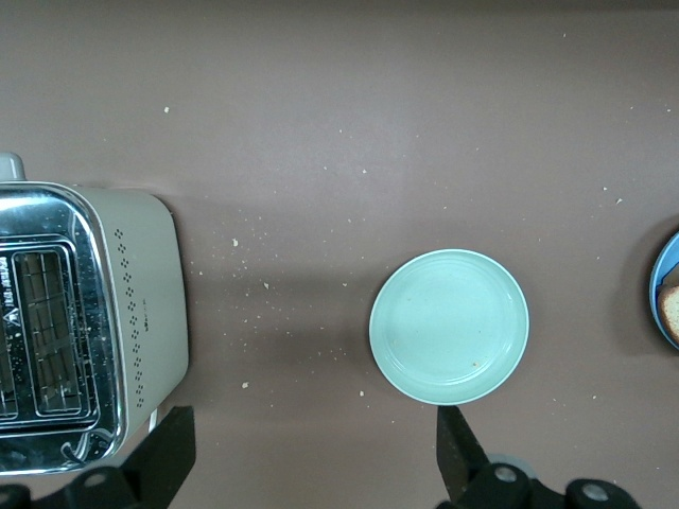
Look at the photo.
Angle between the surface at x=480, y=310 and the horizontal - 4°
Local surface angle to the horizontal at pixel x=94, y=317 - 12°
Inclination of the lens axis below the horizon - 84°
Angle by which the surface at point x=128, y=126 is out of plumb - 90°
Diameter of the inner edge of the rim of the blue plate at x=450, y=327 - 0.19 m
